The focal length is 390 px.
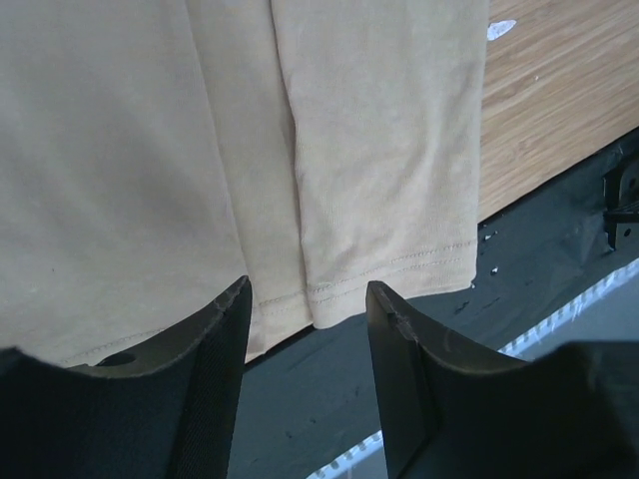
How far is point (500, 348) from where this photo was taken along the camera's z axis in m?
0.274

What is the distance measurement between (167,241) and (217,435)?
86mm

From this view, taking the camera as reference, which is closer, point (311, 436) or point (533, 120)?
point (533, 120)

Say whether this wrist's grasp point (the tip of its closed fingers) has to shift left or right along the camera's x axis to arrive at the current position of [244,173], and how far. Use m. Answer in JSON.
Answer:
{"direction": "left", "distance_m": 0.027}

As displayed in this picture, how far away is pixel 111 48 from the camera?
4.89 inches

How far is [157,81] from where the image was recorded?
0.133 metres

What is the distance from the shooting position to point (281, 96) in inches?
5.95

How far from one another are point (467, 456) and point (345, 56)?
0.467ft

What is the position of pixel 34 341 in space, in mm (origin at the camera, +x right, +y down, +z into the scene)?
(-113, 40, 153)

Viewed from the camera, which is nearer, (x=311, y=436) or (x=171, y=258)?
(x=171, y=258)

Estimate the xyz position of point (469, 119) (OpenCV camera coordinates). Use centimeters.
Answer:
(7.2, -5.9, 18.8)

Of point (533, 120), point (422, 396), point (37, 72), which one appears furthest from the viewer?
point (533, 120)

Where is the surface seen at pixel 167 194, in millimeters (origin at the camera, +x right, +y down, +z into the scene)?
(-59, -18, 149)

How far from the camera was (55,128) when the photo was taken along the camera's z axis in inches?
5.01

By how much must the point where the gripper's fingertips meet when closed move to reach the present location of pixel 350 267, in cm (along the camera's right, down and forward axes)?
(1.9, -0.5, 4.8)

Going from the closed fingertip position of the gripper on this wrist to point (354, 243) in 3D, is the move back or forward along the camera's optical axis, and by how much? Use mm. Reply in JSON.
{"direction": "forward", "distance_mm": 44}

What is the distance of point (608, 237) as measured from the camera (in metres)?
0.267

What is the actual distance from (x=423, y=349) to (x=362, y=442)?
209 millimetres

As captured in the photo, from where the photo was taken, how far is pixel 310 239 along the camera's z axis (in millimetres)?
181

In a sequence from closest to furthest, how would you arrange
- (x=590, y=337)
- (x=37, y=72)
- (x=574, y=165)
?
(x=37, y=72), (x=574, y=165), (x=590, y=337)

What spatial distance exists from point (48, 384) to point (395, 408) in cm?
8.0

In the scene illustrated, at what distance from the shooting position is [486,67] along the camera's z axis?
181 millimetres

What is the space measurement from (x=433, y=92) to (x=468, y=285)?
0.345ft

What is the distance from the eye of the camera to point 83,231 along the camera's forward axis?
0.143 meters

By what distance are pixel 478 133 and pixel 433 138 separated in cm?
2.6

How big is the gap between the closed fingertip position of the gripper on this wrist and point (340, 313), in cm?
5.7

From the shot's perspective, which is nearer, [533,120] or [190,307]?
[190,307]
